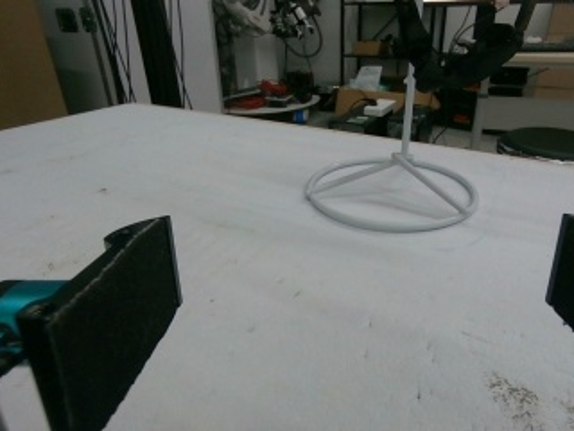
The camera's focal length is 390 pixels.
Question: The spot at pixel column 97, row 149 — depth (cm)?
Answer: Looks like 45.3 centimeters.

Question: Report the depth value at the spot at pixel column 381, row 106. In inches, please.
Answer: It's roughly 68.2 inches from the lens.

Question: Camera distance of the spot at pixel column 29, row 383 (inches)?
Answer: Around 6.7 inches.

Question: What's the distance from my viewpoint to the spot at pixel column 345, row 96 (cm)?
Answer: Maybe 262.2 centimeters.

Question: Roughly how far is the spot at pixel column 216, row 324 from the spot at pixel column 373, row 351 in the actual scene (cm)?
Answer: Best guess: 7.6 centimeters.

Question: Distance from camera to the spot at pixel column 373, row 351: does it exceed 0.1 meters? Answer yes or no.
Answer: Yes.

